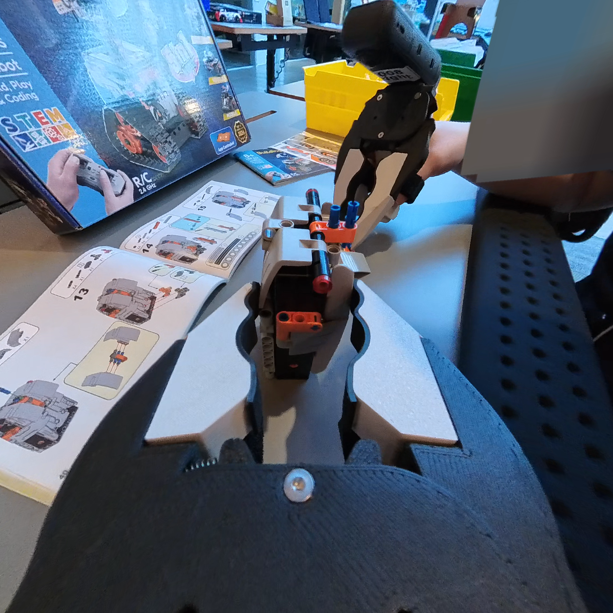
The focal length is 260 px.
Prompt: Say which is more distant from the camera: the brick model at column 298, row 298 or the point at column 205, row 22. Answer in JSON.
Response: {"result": "point at column 205, row 22"}

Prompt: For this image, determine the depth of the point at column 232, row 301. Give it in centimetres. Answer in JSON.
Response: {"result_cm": 11.4}

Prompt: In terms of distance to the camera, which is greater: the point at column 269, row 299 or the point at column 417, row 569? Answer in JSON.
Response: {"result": "point at column 269, row 299"}

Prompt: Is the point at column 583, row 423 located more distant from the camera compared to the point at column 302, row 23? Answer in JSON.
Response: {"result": false}

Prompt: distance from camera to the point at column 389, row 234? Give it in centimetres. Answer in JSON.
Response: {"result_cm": 33.3}

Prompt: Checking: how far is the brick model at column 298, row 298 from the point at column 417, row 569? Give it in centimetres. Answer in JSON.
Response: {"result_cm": 9.8}

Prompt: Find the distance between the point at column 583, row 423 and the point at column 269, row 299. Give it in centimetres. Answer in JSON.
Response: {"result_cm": 21.6}

